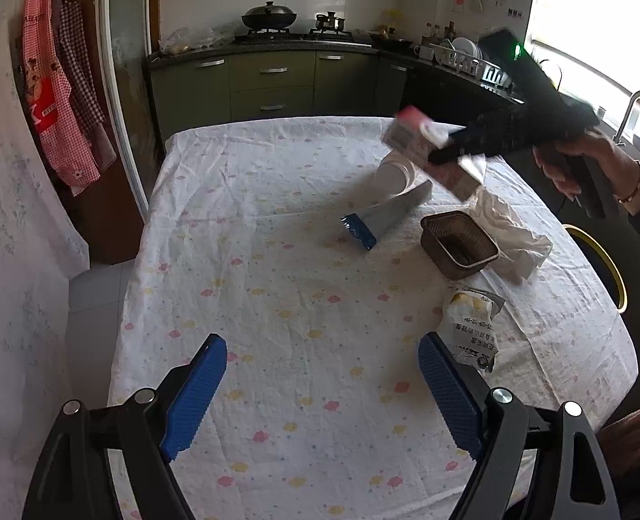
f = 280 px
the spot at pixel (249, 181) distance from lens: 12.7 in
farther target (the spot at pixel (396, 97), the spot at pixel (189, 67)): The spot at pixel (396, 97)
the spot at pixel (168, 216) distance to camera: 10.6 in
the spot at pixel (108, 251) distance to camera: 39.9 in
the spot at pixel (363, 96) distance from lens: 58.3 in
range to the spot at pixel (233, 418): 6.0 in
